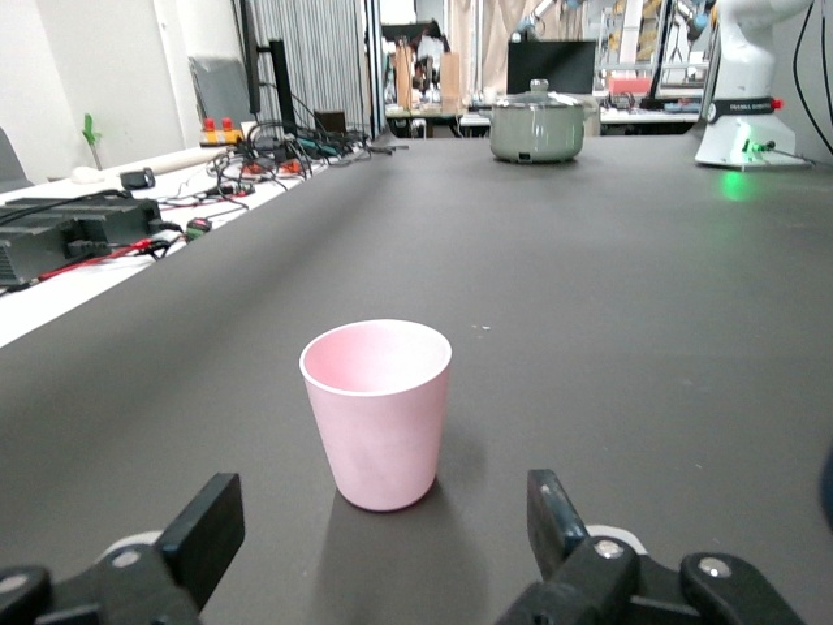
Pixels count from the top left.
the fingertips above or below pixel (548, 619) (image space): Above.
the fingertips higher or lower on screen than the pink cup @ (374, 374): Lower.
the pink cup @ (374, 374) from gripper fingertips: 136 mm.
